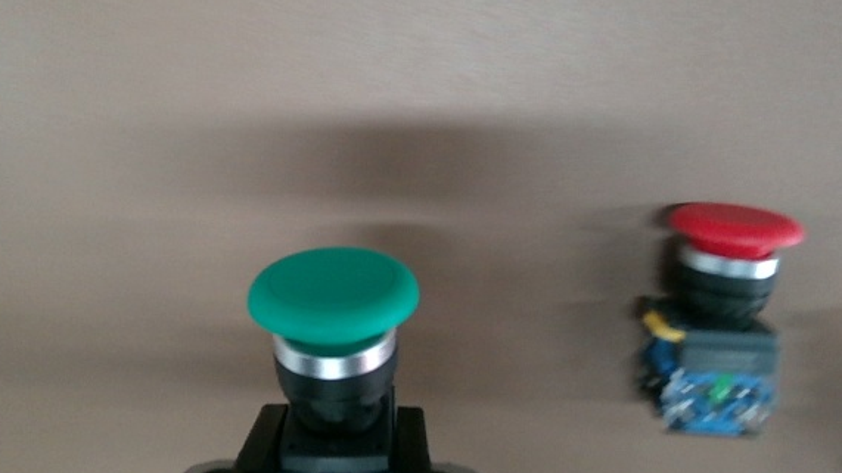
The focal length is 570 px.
If the frame were rotated by two half-turns, where would the red-capped button at (721, 229) sit relative to the green-capped button at (338, 298), left or right?
Right.
In this frame rotated by 180 degrees, is the red-capped button at (721, 229) to the left or right of the green-capped button at (338, 298)?
Left.
Rebuilding this photo as paper cutout layers, should the green-capped button at (338, 298) be placed behind the red-capped button at (721, 229)?
No.
